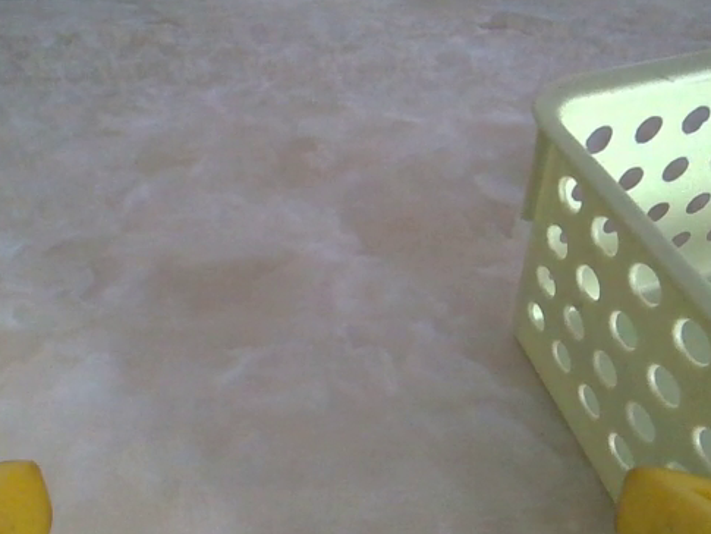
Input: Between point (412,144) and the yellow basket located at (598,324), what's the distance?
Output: 0.152 meters
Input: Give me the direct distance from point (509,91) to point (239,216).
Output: 0.160 meters
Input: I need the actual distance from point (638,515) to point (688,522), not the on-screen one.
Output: 0.012 meters
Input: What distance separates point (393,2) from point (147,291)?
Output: 0.271 meters
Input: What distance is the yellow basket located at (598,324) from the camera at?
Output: 0.142 meters
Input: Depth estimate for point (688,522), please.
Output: 0.079 meters
